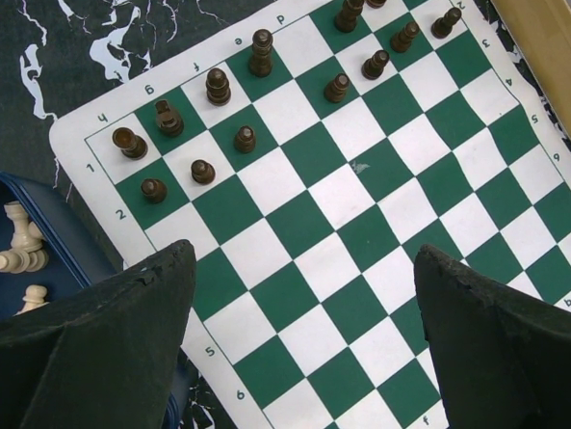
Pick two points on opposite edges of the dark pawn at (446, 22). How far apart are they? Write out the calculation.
Physical size ≈ 2.6 cm
Endpoints: (434, 35), (459, 10)
Size in pixels = √((459 - 434)² + (35 - 10)²) = 35 px
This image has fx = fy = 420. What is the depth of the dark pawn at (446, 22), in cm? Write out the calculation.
Depth = focal length · physical size / size in pixels = 420 · 2.6 / 35 = 31.2 cm
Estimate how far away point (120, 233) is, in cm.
27.9
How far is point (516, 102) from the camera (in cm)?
33.6
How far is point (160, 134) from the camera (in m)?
0.289
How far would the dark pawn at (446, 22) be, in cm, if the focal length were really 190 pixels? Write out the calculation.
Depth = focal length · physical size / size in pixels = 190 · 2.6 / 35 = 14.1 cm
